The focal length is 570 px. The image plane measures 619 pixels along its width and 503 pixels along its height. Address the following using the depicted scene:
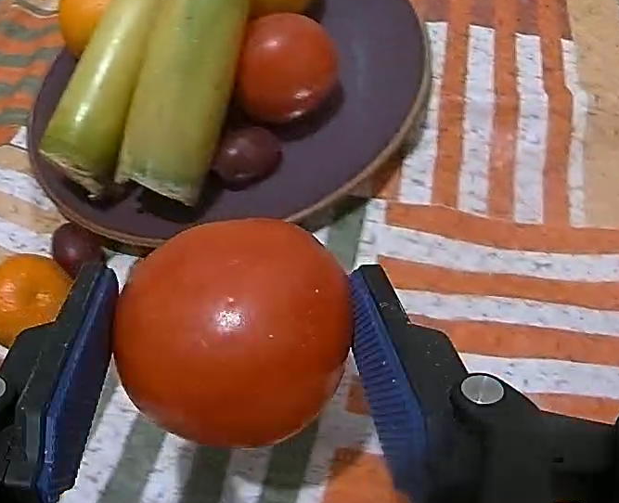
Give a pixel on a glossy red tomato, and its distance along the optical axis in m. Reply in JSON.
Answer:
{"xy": [236, 334], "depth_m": 0.100}

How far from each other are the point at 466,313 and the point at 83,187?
16.3cm

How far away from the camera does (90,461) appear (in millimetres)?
172

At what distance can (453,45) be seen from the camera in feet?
0.835

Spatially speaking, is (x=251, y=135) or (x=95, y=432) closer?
(x=95, y=432)

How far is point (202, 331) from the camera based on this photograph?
100mm

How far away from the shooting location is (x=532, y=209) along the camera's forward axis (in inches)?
8.60

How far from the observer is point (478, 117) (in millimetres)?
231

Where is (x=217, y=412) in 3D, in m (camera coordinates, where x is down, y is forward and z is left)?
(0.030, 0.102, 0.016)

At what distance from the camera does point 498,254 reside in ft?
0.689

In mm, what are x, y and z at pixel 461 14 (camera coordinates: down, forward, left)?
(-115, 264, -79)

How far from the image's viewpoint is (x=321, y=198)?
8.06 inches

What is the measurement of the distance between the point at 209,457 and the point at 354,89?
162 mm

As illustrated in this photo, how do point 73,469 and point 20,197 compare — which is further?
point 20,197

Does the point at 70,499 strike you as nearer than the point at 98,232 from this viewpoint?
Yes

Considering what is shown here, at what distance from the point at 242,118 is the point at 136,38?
0.055 meters

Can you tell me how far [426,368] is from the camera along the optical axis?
0.300 feet

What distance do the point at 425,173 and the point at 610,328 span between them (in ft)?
0.312
